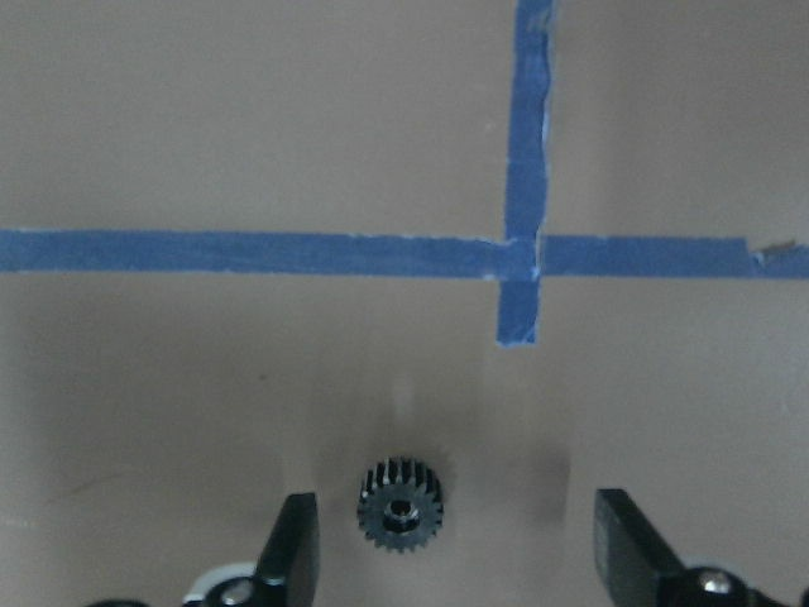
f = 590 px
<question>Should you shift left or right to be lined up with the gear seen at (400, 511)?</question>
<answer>left</answer>
